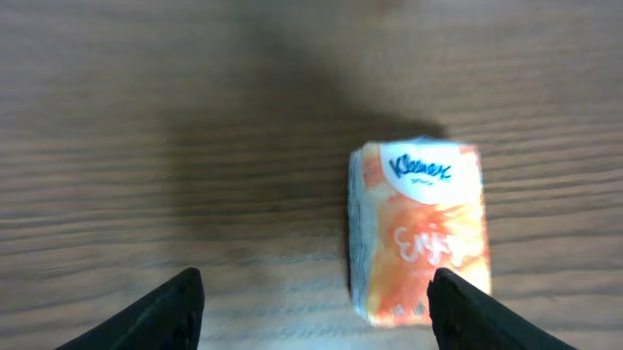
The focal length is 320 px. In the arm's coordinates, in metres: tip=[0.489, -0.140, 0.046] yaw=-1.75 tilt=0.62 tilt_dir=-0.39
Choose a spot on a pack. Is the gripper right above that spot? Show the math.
Pack: pixel (419, 233)
Going straight down, the gripper lands at: (294, 264)
Offset right in the picture ≈ 0.046 m
Offset up in the picture ≈ 0.016 m
Picture right, in the arm's axes = (cos(yaw), sin(yaw)) = (cos(-1.75), sin(-1.75)) = (-0.178, -0.984)
Picture up, in the arm's axes = (-sin(yaw), cos(yaw)) = (0.984, -0.178)
Move = offset right · picture right + offset up · picture up = 0.046 · (-0.178, -0.984) + 0.016 · (0.984, -0.178) = (0.008, -0.048) m
Target = tip + move = (0.489, -0.140) + (0.008, -0.048) = (0.497, -0.188) m
Distance to move = √(0.008² + (-0.048)²) = 0.049 m
Lined up (within 0.02 m)? 0.049 ≥ 0.02, so no
